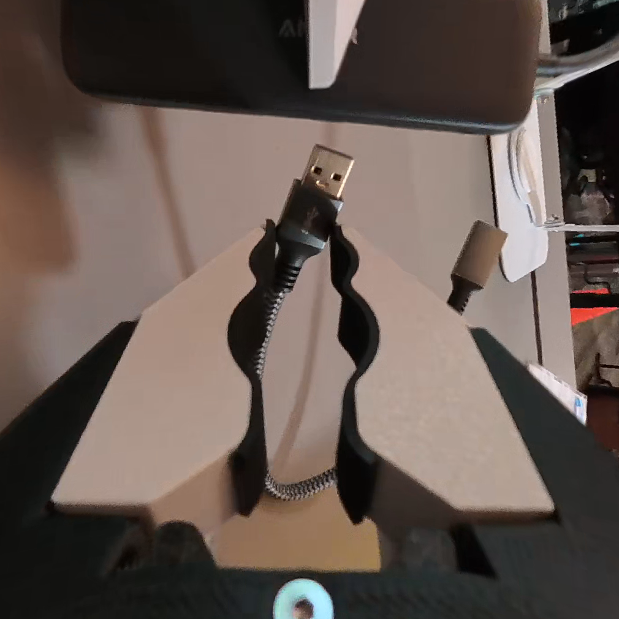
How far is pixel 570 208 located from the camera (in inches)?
157.65

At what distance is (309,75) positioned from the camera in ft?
0.38

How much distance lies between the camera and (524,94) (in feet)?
0.42

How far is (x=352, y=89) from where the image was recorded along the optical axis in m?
0.12

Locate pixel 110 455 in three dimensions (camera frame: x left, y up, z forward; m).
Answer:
(0.028, -0.020, 0.071)

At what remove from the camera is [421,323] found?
0.10 m

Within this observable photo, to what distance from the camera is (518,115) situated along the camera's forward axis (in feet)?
0.43

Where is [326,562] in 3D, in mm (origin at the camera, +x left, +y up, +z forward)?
(-8, -120, 248)

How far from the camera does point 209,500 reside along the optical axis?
0.07 metres

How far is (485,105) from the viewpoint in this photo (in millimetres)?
127

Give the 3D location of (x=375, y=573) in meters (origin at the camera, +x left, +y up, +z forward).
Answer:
(-0.007, -0.028, 0.056)

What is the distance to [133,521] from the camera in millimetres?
65
